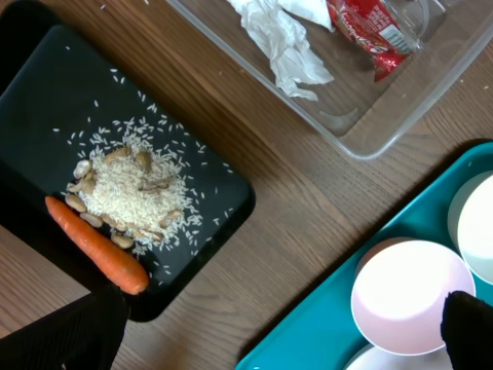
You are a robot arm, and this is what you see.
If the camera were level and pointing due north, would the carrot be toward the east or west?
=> West
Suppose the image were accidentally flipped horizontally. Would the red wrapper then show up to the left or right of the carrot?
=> Left
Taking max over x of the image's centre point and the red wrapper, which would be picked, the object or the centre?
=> The object
